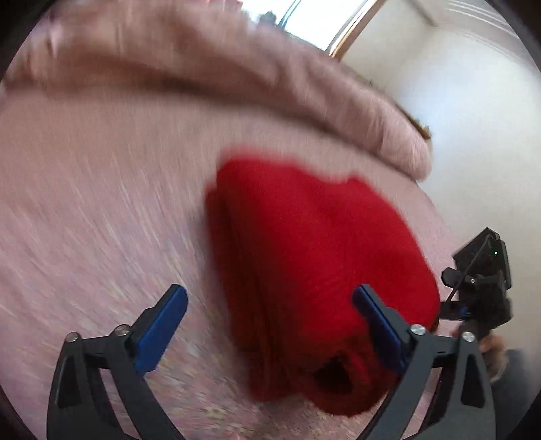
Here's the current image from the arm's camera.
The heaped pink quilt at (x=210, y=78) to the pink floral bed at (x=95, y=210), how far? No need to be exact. ~282 millimeters
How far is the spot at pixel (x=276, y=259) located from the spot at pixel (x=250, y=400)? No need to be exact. ~102 millimeters
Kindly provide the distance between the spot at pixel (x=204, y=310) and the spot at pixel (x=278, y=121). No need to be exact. ~393 millimeters
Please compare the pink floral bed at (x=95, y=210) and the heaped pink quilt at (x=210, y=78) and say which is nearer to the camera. the pink floral bed
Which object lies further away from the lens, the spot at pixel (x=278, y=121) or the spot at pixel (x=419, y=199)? the spot at pixel (x=419, y=199)
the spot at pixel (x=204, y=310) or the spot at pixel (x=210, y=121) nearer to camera the spot at pixel (x=204, y=310)
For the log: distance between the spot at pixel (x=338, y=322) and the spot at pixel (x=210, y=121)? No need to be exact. ~326 millimeters
